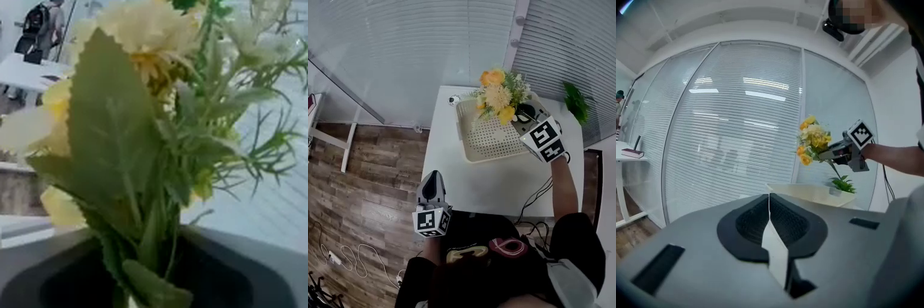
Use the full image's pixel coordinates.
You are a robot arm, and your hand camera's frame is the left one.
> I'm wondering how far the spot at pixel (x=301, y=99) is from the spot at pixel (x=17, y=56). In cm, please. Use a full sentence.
The spot at pixel (x=17, y=56) and the spot at pixel (x=301, y=99) sit about 207.5 cm from each other.
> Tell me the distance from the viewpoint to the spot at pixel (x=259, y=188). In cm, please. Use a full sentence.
In camera coordinates, the spot at pixel (x=259, y=188) has a depth of 34.6 cm.
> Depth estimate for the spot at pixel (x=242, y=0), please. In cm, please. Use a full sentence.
In camera coordinates, the spot at pixel (x=242, y=0) has a depth of 38.0 cm.
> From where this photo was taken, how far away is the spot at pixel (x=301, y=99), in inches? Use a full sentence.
The depth of the spot at pixel (x=301, y=99) is 11.3 in.
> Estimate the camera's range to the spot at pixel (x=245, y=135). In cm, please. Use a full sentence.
The camera sees the spot at pixel (x=245, y=135) at a depth of 37.2 cm.
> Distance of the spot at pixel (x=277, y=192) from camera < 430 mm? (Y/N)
Y
